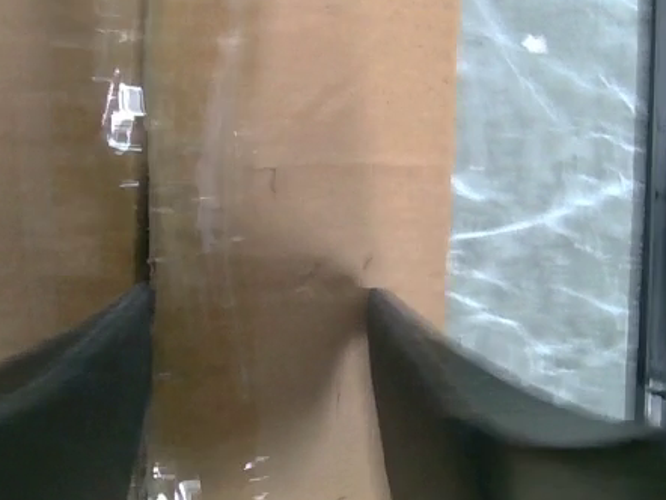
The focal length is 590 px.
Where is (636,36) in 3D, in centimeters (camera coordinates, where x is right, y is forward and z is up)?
(16.2, 32.4, 11.4)

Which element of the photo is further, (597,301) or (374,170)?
(597,301)

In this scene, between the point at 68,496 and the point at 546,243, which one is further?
the point at 546,243

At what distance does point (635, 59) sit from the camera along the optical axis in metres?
0.325

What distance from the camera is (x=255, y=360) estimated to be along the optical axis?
0.473 feet

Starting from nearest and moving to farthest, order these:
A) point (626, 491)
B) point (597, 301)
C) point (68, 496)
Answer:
point (626, 491)
point (68, 496)
point (597, 301)

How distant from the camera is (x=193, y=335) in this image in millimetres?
138

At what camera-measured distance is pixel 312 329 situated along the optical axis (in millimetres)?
149

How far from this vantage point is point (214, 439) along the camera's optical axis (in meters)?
0.144

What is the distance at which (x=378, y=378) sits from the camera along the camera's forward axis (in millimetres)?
130

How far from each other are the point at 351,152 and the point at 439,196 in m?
0.028

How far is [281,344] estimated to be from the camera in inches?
5.75

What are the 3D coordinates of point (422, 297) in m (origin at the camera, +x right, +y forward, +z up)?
(0.024, 0.160, -0.013)

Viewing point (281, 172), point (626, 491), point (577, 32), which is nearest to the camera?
point (626, 491)

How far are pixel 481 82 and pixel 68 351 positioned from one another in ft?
0.799

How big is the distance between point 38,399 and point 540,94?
28.5 cm

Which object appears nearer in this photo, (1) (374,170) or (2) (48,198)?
(2) (48,198)

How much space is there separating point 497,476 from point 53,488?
6.1cm

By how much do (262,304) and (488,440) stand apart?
8.7cm

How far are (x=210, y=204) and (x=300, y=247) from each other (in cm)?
2.5

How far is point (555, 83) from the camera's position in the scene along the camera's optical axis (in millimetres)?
305

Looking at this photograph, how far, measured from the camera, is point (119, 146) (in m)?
0.127

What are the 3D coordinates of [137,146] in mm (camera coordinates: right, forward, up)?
(-44, 128, 23)
